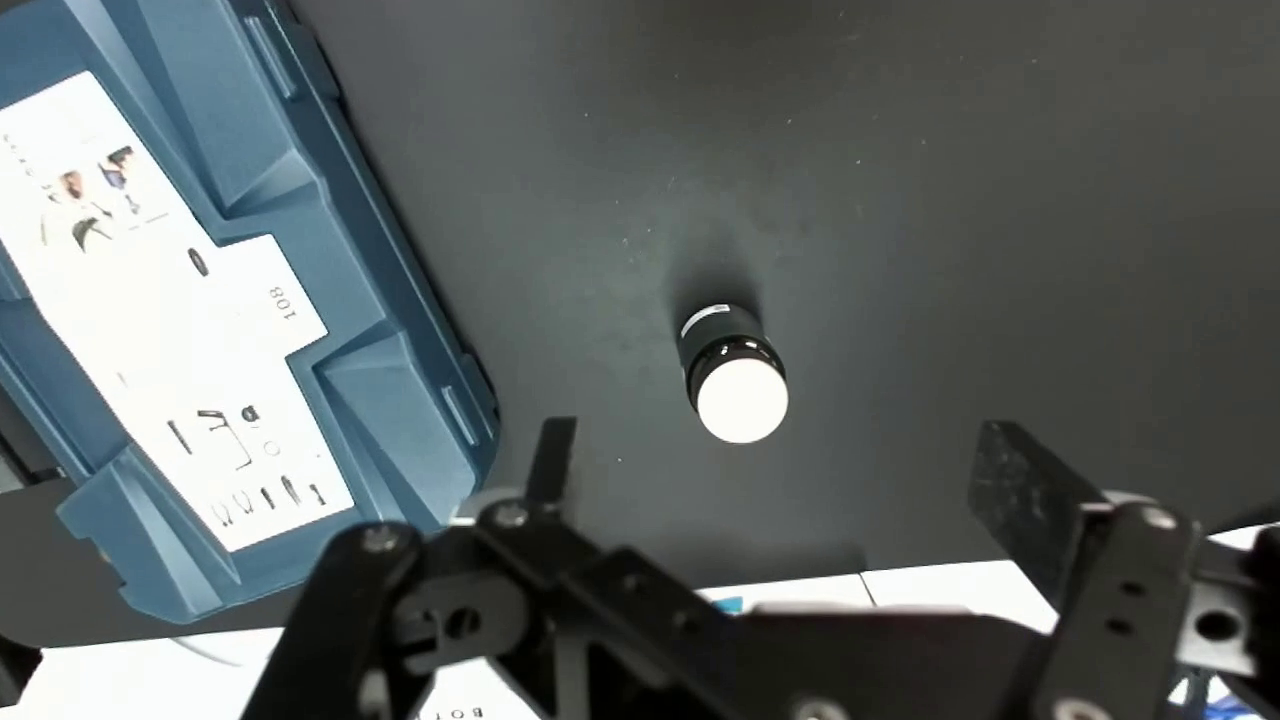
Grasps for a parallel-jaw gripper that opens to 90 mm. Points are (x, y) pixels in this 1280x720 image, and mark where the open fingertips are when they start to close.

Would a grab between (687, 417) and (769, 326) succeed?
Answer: Yes

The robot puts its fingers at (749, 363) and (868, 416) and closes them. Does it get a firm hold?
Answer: No

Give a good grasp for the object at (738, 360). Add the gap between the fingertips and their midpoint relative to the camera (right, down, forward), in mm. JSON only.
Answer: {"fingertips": [[673, 403], [796, 354]], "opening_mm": 82, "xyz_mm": [57, 9, 462]}

